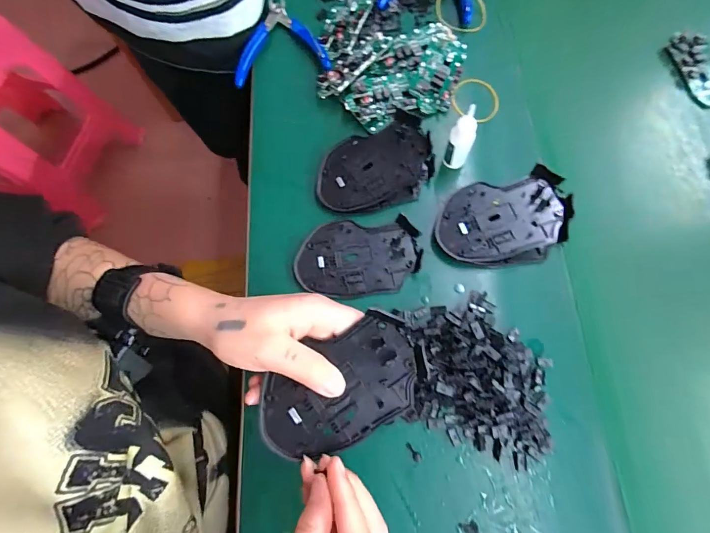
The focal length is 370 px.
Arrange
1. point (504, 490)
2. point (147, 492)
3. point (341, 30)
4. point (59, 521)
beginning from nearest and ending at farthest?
point (59, 521) → point (147, 492) → point (504, 490) → point (341, 30)

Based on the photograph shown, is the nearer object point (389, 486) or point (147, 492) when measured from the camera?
point (147, 492)

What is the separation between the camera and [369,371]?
24.6 cm

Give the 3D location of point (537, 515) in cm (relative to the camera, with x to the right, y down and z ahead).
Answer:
(14.1, 19.1, 28.0)

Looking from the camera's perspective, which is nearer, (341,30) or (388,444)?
(388,444)

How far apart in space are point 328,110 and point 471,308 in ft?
0.853

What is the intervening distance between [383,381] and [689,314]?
34.3 cm

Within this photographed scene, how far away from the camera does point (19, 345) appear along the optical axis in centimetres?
18.9

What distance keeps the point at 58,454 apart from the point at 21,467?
0.048ft

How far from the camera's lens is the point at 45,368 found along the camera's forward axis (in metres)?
0.194

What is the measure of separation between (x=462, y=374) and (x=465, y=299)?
0.221 feet

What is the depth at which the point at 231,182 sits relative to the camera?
4.382 ft

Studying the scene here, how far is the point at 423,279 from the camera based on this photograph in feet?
1.112

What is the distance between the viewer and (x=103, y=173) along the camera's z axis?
48.10 inches

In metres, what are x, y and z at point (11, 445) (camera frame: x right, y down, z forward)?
(-0.161, 0.084, 0.176)

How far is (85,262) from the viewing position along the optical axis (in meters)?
0.305

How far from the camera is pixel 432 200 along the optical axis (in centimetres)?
37.1

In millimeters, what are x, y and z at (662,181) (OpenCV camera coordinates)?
(320, -88, 372)

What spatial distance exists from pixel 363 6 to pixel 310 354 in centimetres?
41.2

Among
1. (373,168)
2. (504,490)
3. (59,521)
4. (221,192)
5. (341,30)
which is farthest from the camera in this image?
(221,192)

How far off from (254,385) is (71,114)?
5.128ft

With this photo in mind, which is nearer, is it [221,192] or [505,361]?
[505,361]

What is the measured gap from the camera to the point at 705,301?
356 millimetres
